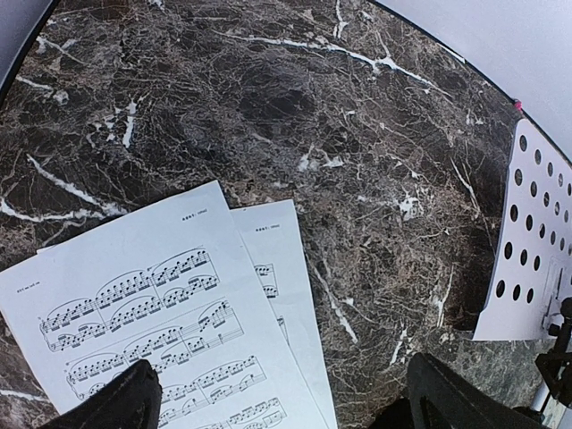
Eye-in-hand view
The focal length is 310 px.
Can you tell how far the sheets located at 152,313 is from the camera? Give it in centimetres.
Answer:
approx. 20.9 cm
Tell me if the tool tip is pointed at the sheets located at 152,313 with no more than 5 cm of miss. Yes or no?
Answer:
no
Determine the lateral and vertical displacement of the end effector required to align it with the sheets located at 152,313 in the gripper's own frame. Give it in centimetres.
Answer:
9.8 cm to the left; 6.4 cm down
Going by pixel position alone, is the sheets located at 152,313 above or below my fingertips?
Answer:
above
